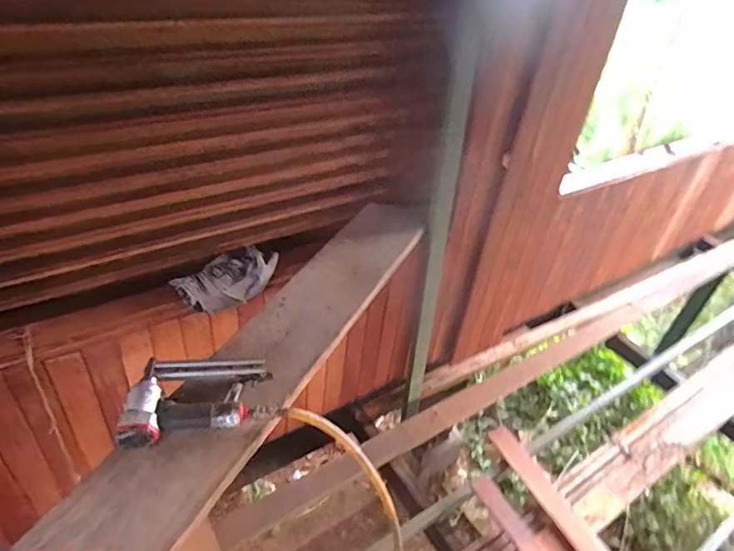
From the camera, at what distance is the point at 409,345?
5.665 ft

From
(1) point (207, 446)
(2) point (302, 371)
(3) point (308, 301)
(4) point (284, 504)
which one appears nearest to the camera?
(1) point (207, 446)

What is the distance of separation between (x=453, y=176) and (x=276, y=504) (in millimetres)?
1050

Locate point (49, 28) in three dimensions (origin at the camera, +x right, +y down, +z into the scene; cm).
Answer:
(-52.7, -41.0, 83.1)

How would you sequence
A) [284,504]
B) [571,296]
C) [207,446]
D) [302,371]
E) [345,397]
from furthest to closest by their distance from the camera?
[571,296] → [345,397] → [284,504] → [302,371] → [207,446]

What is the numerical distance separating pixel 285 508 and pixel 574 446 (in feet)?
5.824

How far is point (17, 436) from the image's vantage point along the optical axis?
1.026 m

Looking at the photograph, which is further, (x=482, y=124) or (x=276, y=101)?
(x=482, y=124)

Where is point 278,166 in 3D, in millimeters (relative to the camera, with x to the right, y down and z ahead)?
(-222, -274, 1252)

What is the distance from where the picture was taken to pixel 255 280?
1159mm

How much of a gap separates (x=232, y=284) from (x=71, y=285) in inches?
13.39

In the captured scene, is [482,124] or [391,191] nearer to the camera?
[482,124]

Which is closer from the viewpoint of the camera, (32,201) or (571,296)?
(32,201)

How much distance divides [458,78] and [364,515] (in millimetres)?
1913

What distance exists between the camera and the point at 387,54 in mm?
1227

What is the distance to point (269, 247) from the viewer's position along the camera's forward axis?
1.319m

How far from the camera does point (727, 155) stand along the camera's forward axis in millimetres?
2342

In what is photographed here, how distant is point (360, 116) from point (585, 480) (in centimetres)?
131.7

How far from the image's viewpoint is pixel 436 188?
1381 mm

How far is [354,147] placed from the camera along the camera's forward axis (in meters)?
1.343

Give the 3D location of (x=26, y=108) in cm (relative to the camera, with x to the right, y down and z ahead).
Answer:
(-59.2, -29.0, 87.0)

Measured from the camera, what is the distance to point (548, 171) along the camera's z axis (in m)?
1.521

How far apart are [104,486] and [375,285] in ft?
2.137
